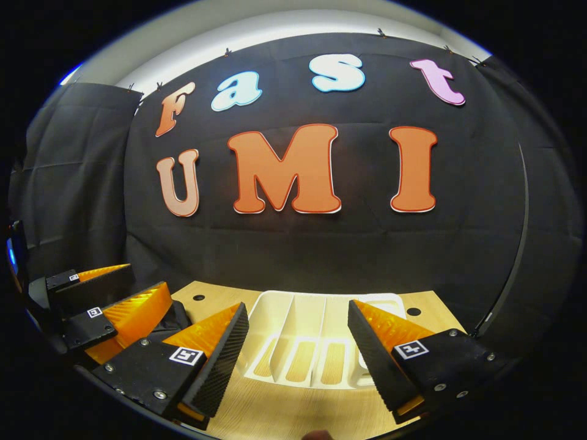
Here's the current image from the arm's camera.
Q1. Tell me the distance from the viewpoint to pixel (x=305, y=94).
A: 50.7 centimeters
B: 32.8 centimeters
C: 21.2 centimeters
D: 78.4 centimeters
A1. A

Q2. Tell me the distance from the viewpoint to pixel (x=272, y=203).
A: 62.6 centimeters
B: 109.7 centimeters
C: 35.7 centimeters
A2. A

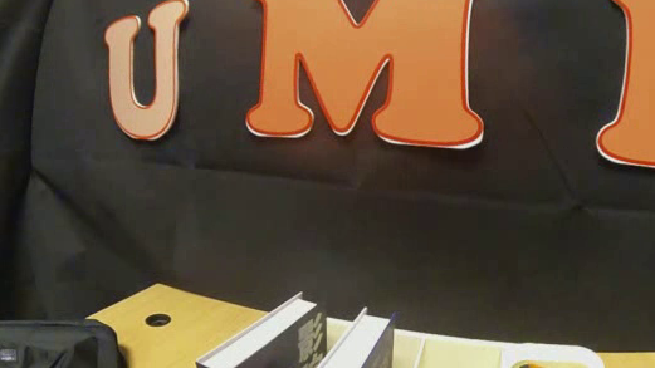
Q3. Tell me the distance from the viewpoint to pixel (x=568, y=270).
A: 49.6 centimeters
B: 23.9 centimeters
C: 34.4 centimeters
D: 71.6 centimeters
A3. A

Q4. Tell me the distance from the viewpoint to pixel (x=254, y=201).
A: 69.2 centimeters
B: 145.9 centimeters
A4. A

